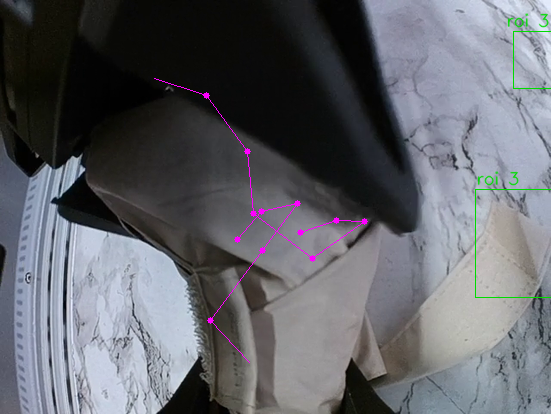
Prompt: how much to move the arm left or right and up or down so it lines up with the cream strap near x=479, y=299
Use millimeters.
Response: right: 76, then up: 19

